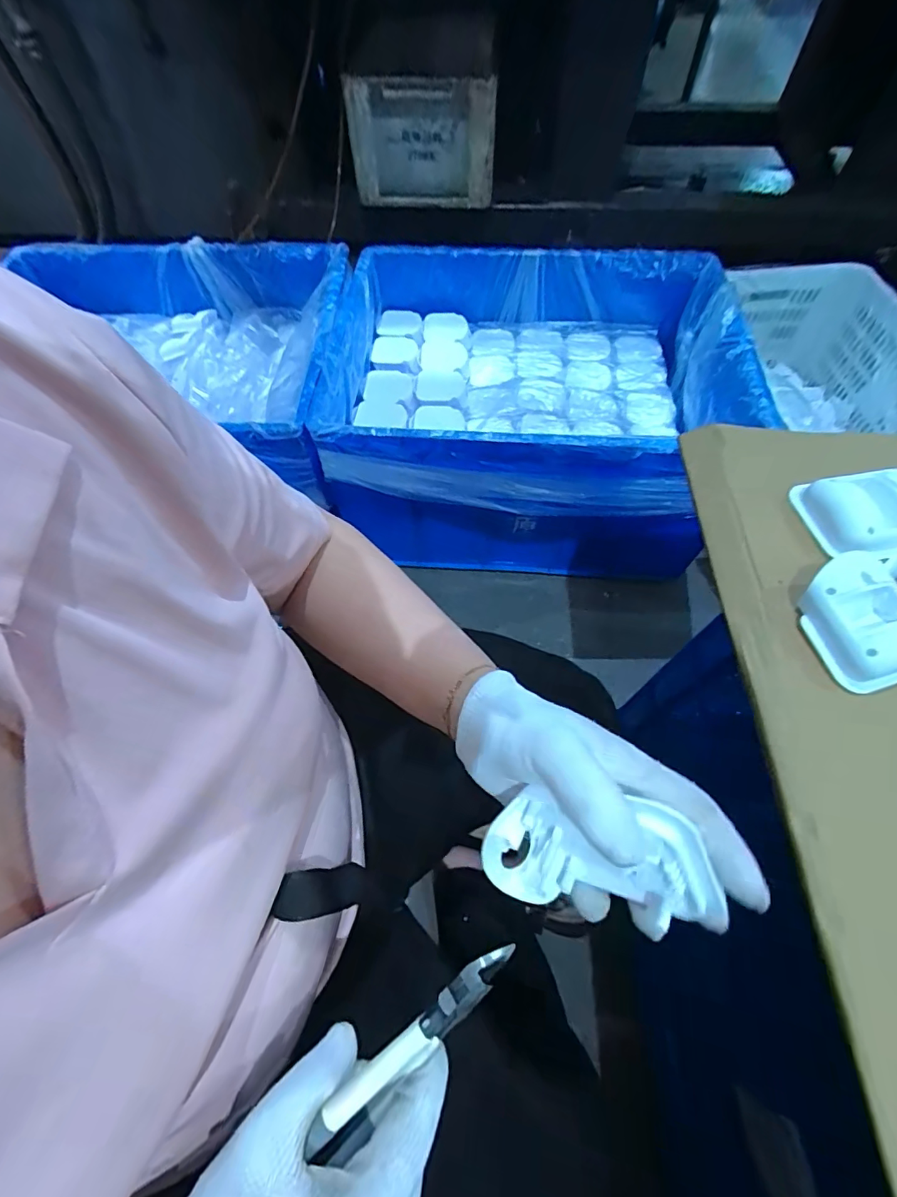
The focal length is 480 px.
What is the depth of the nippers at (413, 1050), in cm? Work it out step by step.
Edge pixels: (493, 950), (317, 1166)
Actual size: about 12.8 cm
Size in the image = sqrt((493 - 317)^2 + (1166 - 950)^2) = 279 px
Depth = focal length * actual size / size in the image = 480 * 12.8 / 279 = 22.0 cm
